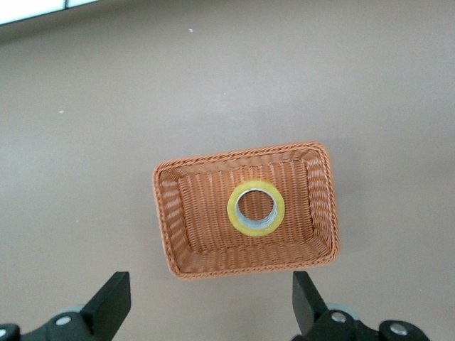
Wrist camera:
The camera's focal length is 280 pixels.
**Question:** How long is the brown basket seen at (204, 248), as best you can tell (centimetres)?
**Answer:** around 33.9 centimetres

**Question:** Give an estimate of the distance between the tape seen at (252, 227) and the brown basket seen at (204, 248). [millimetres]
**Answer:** around 123 millimetres

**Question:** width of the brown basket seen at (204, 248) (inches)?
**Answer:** around 9.4 inches

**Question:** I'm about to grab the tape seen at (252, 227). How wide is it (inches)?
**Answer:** around 4.5 inches

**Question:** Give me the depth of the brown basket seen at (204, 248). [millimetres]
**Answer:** around 604 millimetres

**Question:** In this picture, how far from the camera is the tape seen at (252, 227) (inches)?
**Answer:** around 22.0 inches

